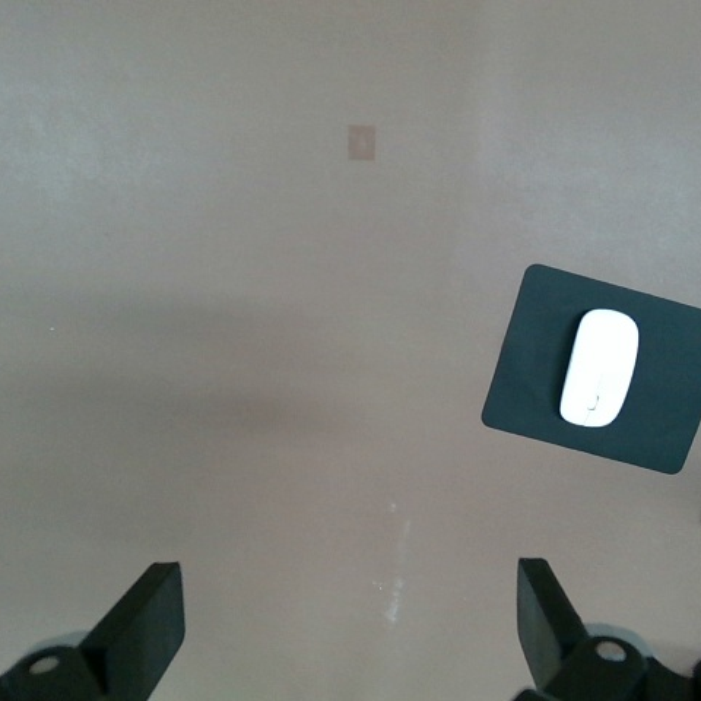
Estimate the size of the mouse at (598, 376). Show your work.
Physical span ≈ 11.1 cm
Opposite edges: (586, 427), (614, 312)
Span in pixels = √((614 − 586)² + (427 − 312)²) = 118 px
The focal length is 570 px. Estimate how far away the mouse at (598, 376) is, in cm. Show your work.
Distance = focal length × physical span / span in pixels = 570 × 11.1 / 118 = 53.6 cm
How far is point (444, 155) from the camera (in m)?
0.506
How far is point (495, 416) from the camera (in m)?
0.552
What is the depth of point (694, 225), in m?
0.513
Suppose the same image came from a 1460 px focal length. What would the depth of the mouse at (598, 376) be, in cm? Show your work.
Distance = focal length × physical span / span in pixels = 1460 × 11.1 / 118 = 137.3 cm
